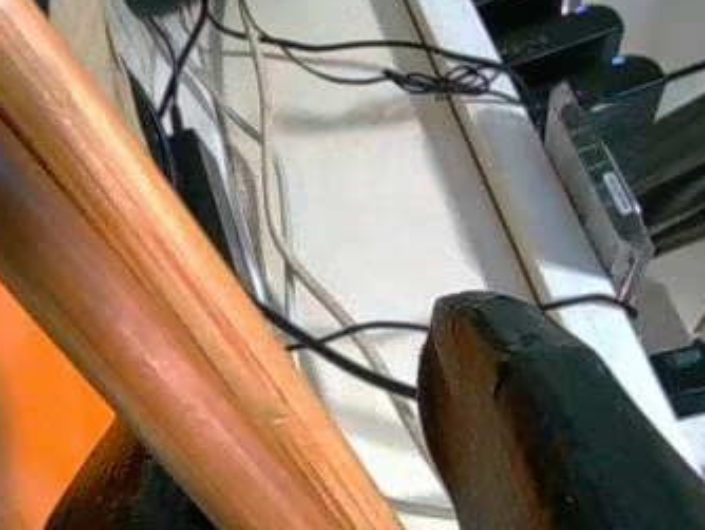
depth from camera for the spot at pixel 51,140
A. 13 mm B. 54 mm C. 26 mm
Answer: B.
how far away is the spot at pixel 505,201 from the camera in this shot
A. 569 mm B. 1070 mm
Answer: A.
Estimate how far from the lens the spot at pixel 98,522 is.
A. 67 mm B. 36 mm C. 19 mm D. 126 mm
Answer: A.
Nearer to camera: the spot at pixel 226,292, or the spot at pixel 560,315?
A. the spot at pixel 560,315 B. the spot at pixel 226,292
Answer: B.
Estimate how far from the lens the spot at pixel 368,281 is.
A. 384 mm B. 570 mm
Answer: B.
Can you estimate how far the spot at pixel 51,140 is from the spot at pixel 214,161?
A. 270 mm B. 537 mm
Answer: B.
